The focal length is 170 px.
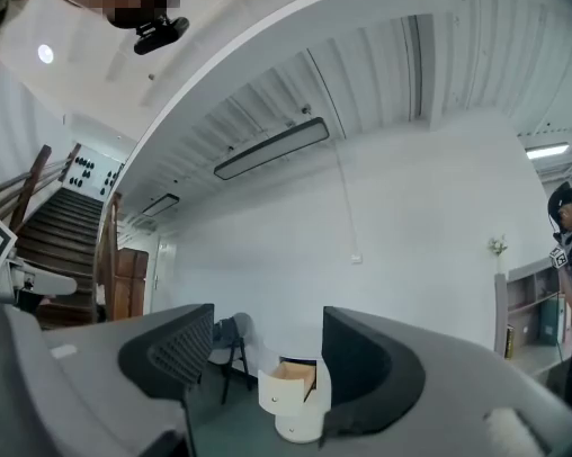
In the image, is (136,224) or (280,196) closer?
(280,196)

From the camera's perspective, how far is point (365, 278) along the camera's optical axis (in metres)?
1.277

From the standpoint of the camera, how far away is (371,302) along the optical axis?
47.53 inches

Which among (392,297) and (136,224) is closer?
(392,297)

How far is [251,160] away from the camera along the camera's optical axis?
4.684 ft

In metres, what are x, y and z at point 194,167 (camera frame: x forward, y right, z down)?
(1.956, -1.201, -0.815)

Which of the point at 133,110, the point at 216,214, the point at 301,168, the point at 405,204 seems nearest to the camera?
the point at 405,204

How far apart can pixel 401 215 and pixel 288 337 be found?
1.261m

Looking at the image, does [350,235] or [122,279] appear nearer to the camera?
[122,279]

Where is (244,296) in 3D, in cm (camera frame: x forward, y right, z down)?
(177.4, -44.3, 76.2)

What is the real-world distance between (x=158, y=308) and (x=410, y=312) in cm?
396.0

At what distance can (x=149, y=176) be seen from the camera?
1.971 metres

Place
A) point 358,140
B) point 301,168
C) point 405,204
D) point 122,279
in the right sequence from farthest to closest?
point 301,168
point 358,140
point 405,204
point 122,279

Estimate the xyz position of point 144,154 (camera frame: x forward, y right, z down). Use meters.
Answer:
(1.295, -1.431, -0.758)

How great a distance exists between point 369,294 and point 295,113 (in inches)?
64.59

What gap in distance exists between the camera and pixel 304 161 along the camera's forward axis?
6.052ft

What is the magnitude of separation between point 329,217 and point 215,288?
1644 millimetres

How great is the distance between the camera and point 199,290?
216.4 centimetres

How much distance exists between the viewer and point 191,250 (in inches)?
98.49

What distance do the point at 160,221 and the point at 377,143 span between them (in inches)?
177.09

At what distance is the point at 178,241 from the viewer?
282.0 cm

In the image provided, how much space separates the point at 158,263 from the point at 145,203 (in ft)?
4.474

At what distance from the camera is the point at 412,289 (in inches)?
42.77
